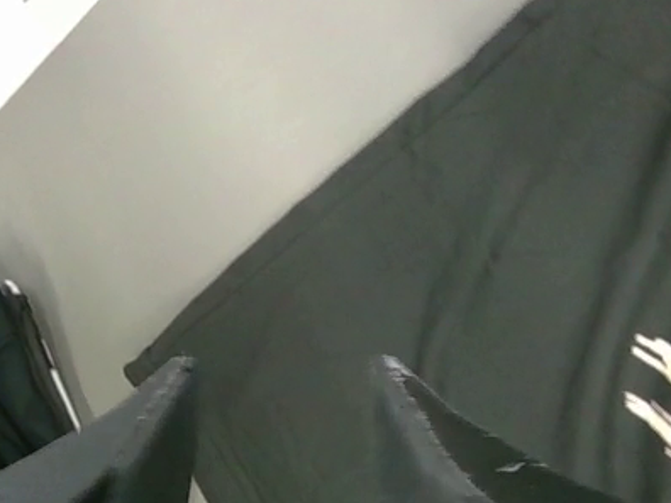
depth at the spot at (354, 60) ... 12.8 inches
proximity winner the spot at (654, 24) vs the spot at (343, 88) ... the spot at (654, 24)
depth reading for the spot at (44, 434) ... 13.6 inches
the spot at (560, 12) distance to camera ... 11.2 inches
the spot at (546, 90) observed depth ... 11.3 inches
